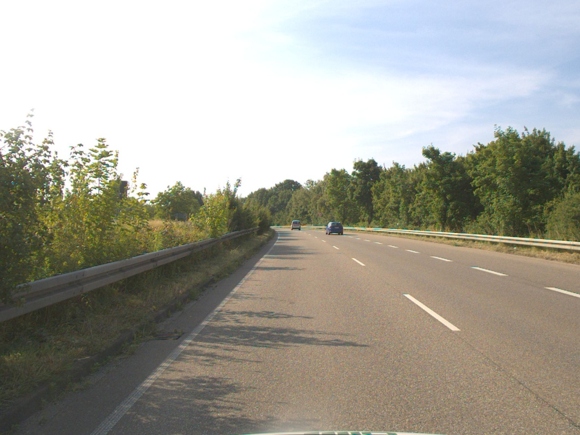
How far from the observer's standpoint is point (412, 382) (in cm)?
564

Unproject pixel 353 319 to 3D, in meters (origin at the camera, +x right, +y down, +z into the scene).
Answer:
(1.03, 1.56, 9.36)

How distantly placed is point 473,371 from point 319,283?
8724 mm

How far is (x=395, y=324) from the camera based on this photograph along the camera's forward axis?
8817mm

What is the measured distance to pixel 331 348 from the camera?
721 cm

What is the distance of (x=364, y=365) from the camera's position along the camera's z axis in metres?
6.33

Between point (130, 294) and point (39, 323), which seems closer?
point (39, 323)

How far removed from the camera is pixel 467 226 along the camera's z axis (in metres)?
49.6

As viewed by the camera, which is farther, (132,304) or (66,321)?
(132,304)

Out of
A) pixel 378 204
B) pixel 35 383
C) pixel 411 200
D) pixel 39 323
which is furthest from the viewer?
pixel 378 204

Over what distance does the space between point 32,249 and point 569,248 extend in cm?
2238

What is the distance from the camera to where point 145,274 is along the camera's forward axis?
36.8ft

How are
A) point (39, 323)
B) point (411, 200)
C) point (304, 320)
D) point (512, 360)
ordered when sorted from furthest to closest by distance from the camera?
1. point (411, 200)
2. point (304, 320)
3. point (39, 323)
4. point (512, 360)

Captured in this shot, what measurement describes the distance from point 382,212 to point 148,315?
69.5 meters

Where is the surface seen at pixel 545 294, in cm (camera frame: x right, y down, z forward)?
(558, 161, 1254)

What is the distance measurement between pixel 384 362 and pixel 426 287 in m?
7.64

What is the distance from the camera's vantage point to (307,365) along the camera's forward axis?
639 cm

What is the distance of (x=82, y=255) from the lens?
28.2 ft

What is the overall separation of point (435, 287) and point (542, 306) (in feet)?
10.6

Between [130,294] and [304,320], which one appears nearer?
[304,320]

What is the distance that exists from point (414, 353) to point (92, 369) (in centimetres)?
354

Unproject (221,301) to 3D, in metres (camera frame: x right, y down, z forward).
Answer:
(-1.35, 1.56, 11.59)

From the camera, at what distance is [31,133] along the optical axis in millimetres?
5164
